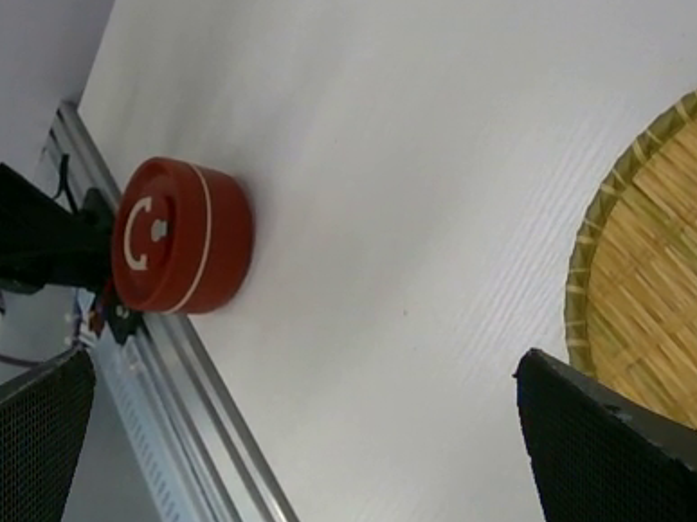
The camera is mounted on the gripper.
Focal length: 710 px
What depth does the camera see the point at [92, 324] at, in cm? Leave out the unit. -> 71.1
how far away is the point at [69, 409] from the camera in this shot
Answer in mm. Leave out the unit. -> 134
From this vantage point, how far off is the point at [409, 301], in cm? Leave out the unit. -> 39.5
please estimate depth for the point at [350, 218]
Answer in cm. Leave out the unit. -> 44.1
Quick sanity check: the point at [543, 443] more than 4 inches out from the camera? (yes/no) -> Yes
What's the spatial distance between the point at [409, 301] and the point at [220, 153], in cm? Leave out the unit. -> 25.3
